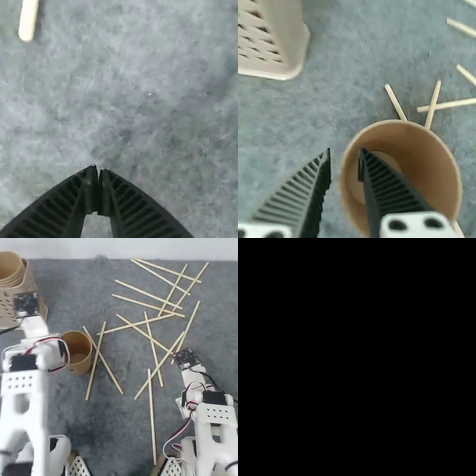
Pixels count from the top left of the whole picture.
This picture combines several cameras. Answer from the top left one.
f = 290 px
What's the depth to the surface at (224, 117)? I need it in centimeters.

14

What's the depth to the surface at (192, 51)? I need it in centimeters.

13

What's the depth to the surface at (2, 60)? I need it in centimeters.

12

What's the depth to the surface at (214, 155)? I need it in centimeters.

14

